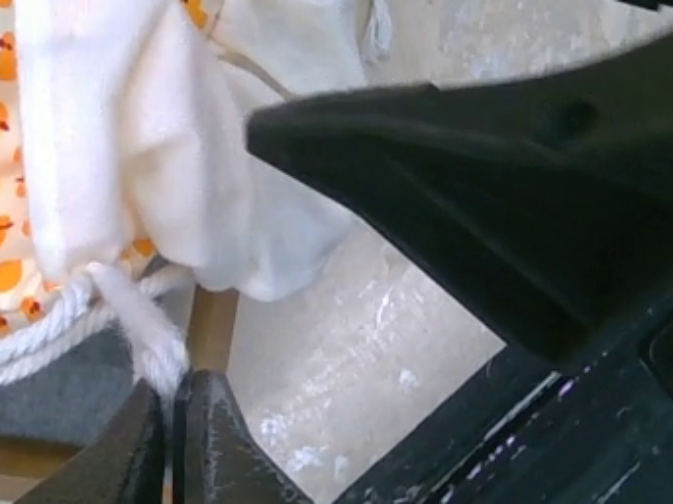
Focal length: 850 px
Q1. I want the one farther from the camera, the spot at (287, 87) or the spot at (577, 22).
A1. spot at (577, 22)

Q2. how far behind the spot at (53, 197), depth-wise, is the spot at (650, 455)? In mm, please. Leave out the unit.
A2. 297

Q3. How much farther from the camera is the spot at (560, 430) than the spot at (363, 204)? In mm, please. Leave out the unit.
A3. 305

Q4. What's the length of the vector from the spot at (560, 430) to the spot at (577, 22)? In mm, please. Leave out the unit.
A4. 224

